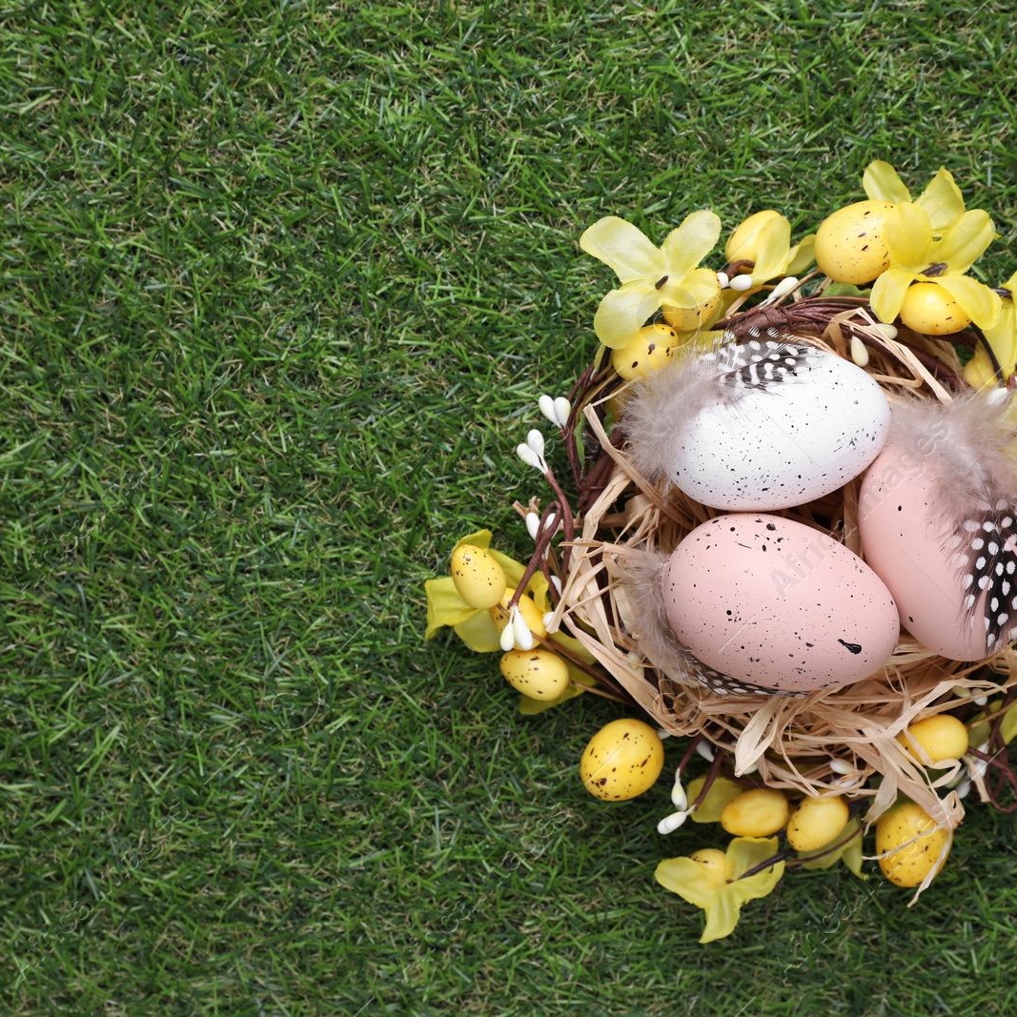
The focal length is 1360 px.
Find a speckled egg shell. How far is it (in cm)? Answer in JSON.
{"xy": [778, 604], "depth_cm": 32.1}
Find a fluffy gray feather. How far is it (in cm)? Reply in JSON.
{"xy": [659, 632], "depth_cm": 34.0}
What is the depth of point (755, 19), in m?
0.401
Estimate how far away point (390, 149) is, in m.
0.402
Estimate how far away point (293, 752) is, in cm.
40.5
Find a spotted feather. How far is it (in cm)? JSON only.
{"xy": [1002, 564], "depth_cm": 32.4}
